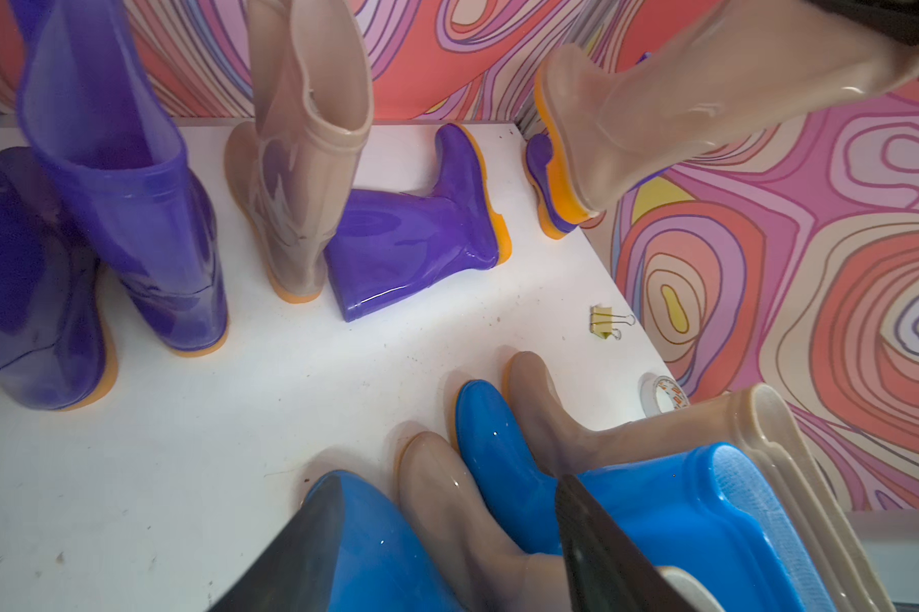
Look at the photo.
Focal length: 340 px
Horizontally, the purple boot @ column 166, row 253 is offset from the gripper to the left.
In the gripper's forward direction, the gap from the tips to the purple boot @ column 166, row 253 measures 11.1 cm.
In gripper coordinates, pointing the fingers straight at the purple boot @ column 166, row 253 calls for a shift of 15.0 cm left and 2.7 cm up.
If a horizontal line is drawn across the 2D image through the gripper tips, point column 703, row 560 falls below it.
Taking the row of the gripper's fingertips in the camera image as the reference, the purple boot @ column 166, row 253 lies above it.
